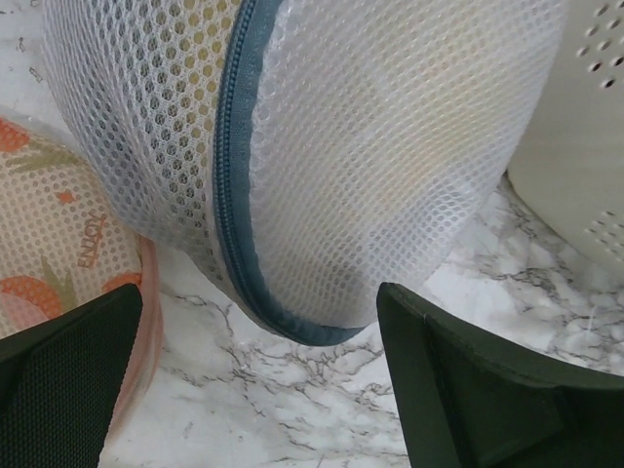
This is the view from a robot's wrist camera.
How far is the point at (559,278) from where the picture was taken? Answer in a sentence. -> As far as I can tell, the point at (559,278) is 28.5 cm from the camera.
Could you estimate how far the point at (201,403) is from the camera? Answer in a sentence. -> The distance from the camera to the point at (201,403) is 21.5 cm.
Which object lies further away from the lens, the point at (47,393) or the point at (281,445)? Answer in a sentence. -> Of the two, the point at (47,393) and the point at (281,445), the farther is the point at (281,445).
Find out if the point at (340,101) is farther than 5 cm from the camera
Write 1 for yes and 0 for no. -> 1
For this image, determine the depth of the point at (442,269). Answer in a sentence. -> Seen from the camera, the point at (442,269) lies at a depth of 25.4 cm.
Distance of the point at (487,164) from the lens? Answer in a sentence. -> The z-distance from the camera to the point at (487,164) is 18.7 cm.
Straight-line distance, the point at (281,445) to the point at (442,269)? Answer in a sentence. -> The point at (281,445) and the point at (442,269) sit about 13.6 cm from each other.
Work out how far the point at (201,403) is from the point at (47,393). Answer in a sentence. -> Going straight from the point at (201,403) to the point at (47,393) covers 15.1 cm.
